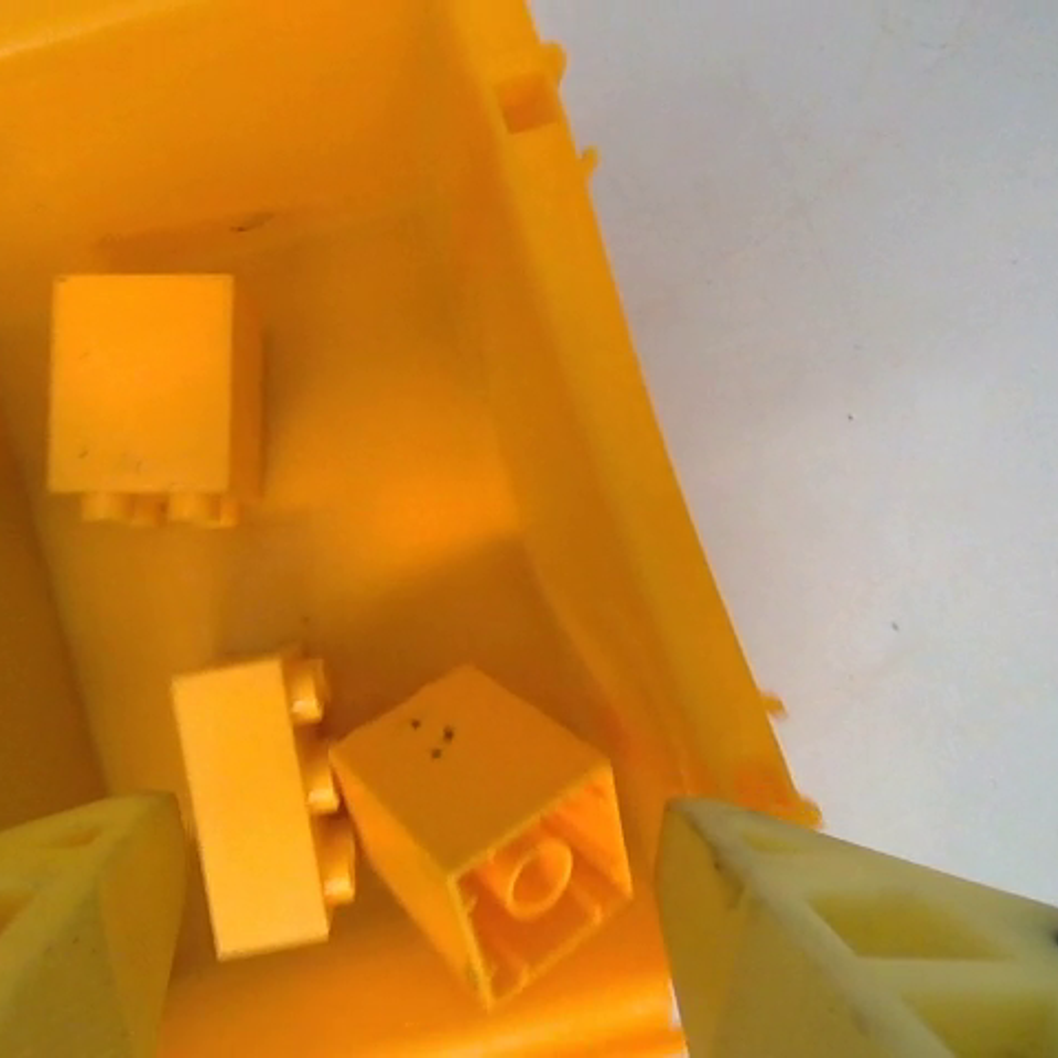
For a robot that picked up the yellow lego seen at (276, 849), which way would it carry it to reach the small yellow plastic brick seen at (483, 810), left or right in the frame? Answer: Right.
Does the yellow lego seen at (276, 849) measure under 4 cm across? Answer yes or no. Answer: Yes.
